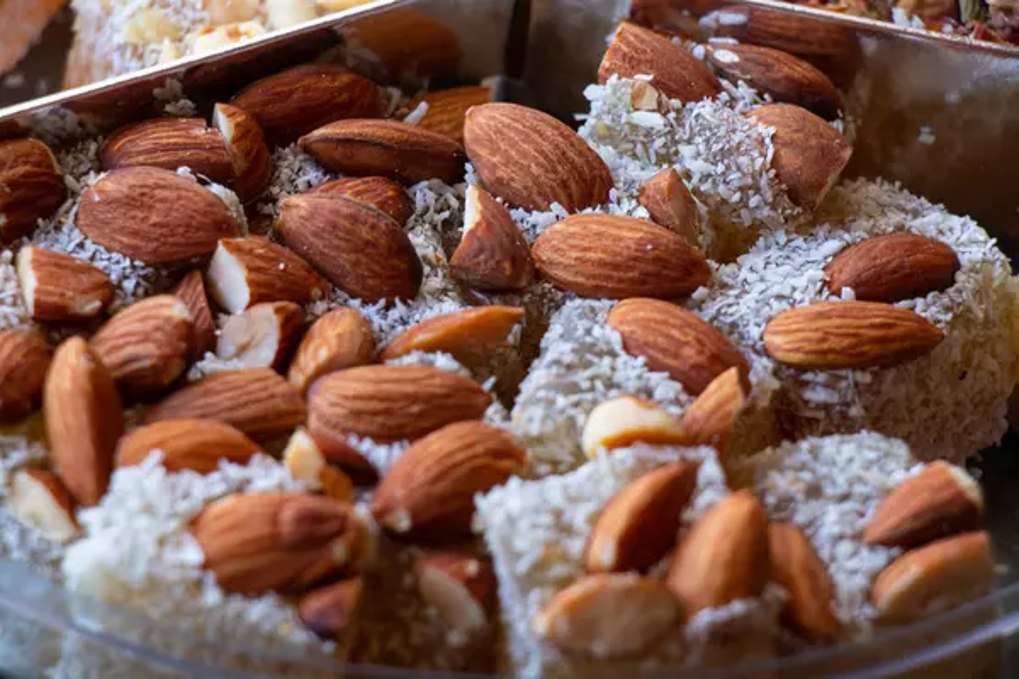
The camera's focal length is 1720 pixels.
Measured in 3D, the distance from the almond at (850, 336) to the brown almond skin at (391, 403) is 6 centimetres.
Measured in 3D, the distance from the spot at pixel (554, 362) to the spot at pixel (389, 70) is 8 centimetres.
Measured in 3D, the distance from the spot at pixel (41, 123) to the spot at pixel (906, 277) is 12 centimetres.
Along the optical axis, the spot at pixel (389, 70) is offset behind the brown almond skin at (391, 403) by 7 centimetres.
